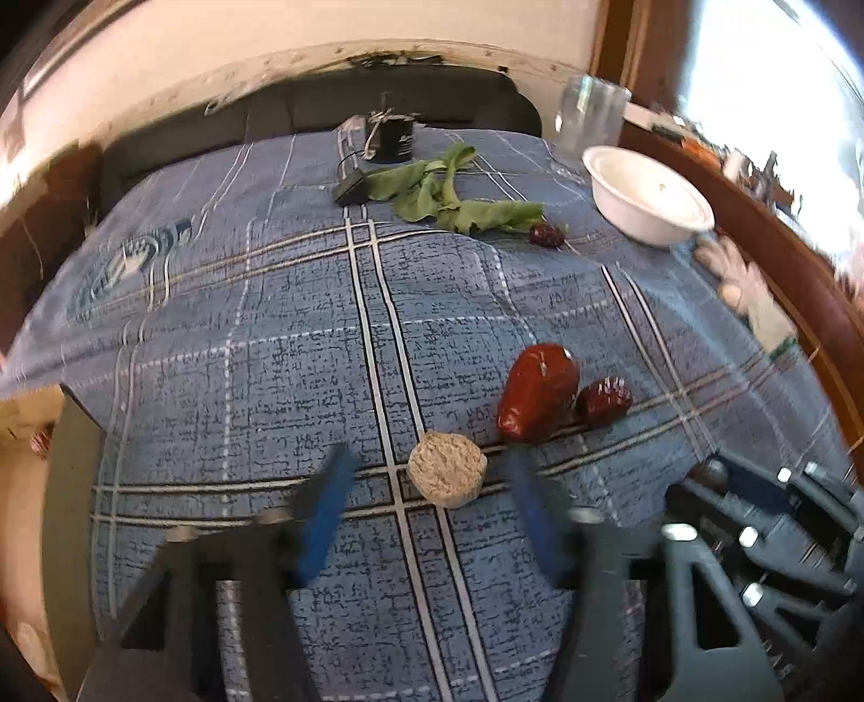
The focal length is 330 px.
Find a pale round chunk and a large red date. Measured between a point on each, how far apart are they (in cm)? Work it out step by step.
Pale round chunk: pixel (447, 476), depth ≈ 10.7 cm
Large red date: pixel (537, 391), depth ≈ 12.1 cm
Difference in the image plane ≈ 4.4 cm
Depth difference = 12.1 - 10.7 = 1.4 cm
Straight-line distance = sqrt(difference in the image plane^2 + depth difference^2) = sqrt(4.4^2 + 1.4^2) = 4.6 cm
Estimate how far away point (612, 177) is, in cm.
27.6
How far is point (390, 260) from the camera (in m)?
0.19
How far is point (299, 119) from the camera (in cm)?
82.3
